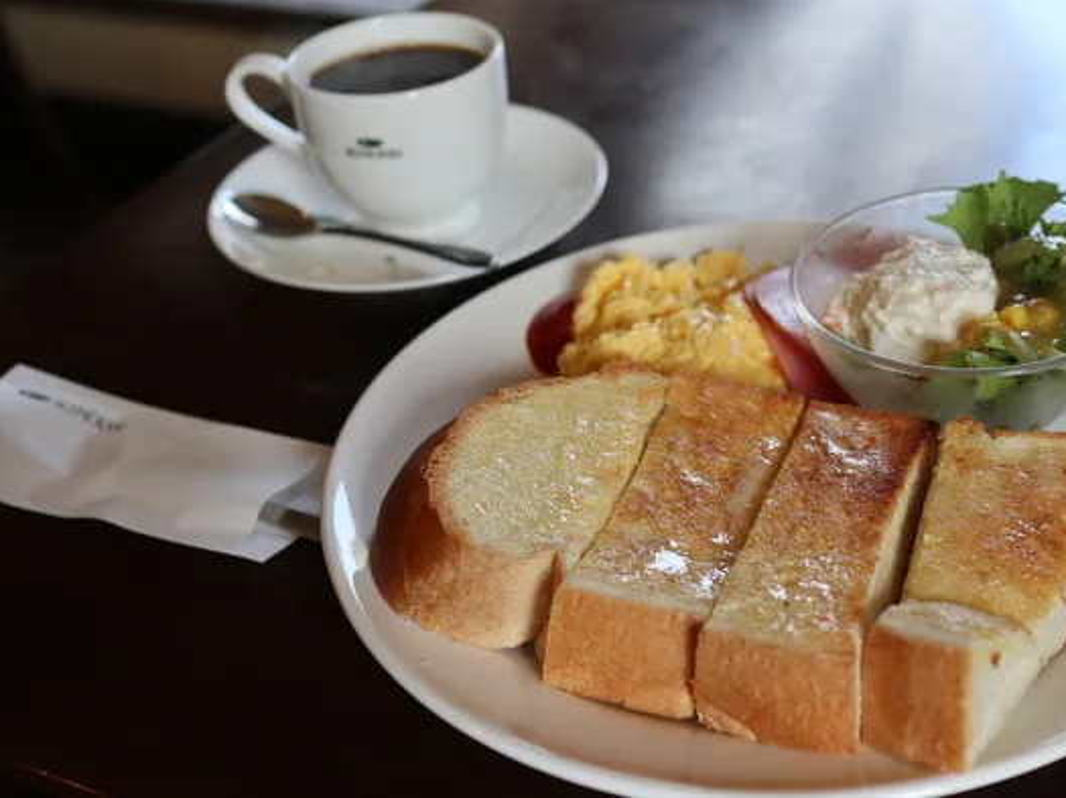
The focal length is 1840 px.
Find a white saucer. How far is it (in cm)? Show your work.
Location: (354, 264)
Edge pixels: (220, 248), (606, 179)
Size in the image = sqrt((606 - 220)^2 + (248 - 179)^2) = 392 px
Physical size ≈ 14.2 cm
Depth = focal length * physical size / size in the image = 1840 * 14.2 / 392 = 66.7 cm
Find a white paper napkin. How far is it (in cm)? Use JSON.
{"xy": [130, 468], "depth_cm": 55.5}
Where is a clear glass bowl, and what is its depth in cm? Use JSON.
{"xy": [955, 384], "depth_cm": 52.0}
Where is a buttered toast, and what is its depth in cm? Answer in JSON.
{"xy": [993, 585], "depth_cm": 45.7}
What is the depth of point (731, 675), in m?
0.446
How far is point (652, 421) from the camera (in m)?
0.523
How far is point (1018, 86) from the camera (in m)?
0.737
